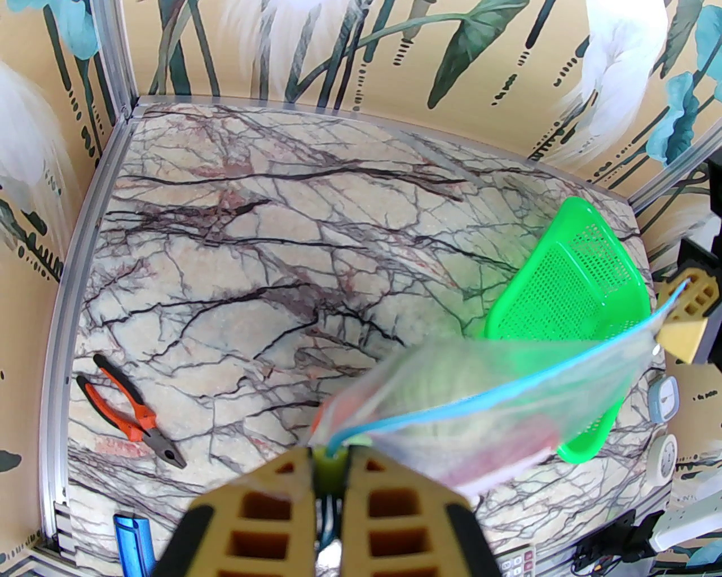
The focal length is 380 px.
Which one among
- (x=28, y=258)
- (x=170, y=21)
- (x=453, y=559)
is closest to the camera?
(x=453, y=559)

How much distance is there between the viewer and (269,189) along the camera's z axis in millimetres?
493

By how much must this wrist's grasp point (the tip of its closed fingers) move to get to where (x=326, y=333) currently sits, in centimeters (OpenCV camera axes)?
(0.3, 1.9, 34.7)

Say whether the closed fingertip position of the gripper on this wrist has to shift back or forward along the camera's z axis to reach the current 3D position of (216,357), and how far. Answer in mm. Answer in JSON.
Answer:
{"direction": "forward", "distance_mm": 311}

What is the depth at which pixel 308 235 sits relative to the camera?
1.572 feet

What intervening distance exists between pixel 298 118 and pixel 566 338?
55.2 cm

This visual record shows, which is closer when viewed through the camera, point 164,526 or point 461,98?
point 164,526

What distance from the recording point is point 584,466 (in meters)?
0.435

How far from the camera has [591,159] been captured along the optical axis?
0.630 metres

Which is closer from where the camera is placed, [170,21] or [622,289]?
[170,21]

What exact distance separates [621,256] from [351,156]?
48.7 centimetres

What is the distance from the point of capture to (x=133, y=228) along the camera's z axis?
434mm

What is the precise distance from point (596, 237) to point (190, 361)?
63.8 cm

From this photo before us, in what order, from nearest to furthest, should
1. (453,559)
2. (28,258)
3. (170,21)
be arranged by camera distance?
(453,559) → (28,258) → (170,21)

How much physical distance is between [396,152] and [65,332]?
54.4 centimetres

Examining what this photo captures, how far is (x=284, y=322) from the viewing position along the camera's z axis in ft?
1.423

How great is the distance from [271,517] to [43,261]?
475 mm

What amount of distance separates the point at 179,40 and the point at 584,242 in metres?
0.733

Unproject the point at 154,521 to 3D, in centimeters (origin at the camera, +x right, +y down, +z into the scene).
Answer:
(-19.5, 27.3, 31.5)

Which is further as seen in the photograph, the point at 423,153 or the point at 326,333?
the point at 423,153

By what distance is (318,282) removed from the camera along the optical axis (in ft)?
1.507

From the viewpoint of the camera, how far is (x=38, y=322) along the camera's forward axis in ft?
1.216

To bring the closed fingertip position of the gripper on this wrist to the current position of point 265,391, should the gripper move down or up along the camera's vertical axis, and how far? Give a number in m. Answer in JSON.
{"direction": "down", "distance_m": 0.080}

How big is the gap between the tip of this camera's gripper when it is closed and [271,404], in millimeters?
324

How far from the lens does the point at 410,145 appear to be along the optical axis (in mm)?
578

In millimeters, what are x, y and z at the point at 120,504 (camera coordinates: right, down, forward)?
(-234, 257, 313)

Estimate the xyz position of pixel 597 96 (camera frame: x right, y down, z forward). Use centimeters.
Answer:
(48.5, -32.6, 47.2)
